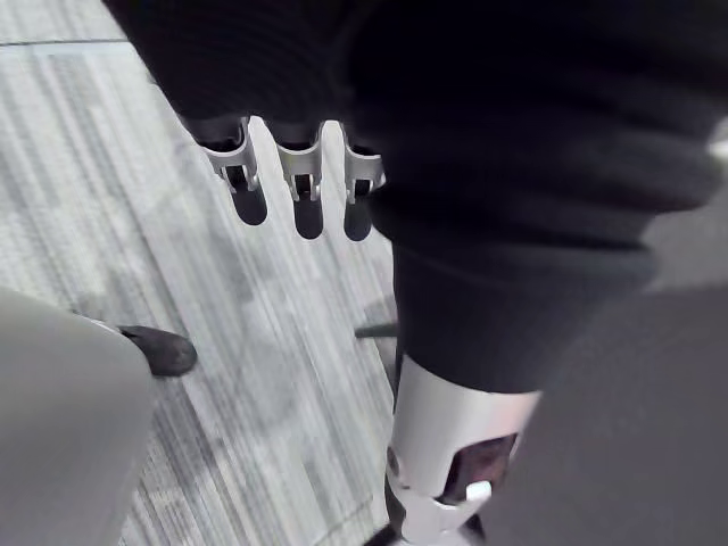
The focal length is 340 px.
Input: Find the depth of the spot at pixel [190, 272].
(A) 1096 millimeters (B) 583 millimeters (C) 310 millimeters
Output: B
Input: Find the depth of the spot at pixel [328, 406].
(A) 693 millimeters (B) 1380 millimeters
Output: A
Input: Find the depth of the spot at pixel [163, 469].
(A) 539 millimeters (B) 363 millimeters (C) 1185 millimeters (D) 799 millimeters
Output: A
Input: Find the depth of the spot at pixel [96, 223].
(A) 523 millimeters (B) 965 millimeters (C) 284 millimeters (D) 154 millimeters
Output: A
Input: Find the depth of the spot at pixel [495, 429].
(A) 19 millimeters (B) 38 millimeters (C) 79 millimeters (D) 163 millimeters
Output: C
